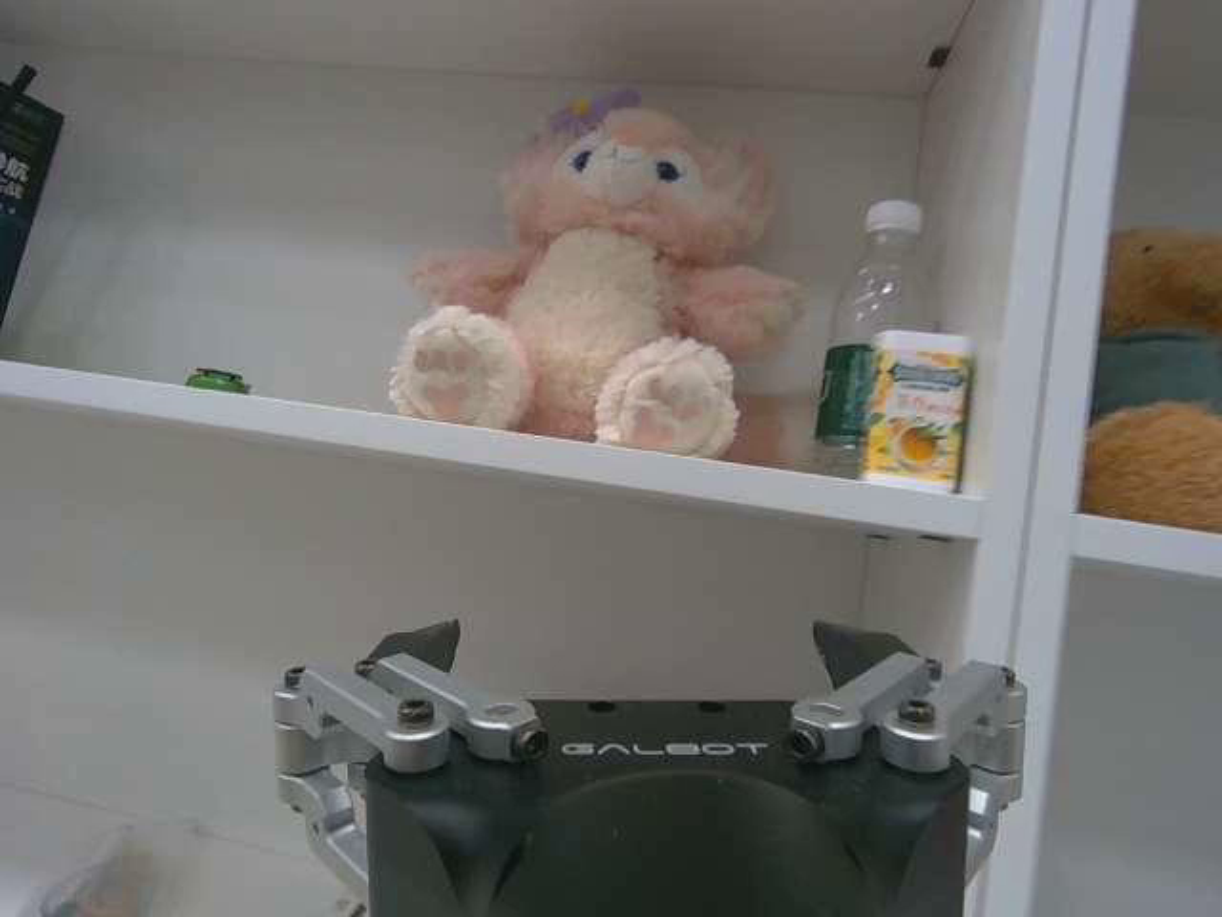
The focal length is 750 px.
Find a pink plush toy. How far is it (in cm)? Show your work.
Position in the image: (600, 333)
Edges: (457, 253), (797, 300)
Span in the image = √((797 - 457)² + (300 - 253)²) = 343 px
Physical span ≈ 22.1 cm
Depth = focal length × physical span / span in the image = 750 × 22.1 / 343 = 48.3 cm
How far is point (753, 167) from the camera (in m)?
0.523
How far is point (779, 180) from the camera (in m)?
0.589
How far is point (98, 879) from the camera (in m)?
0.504
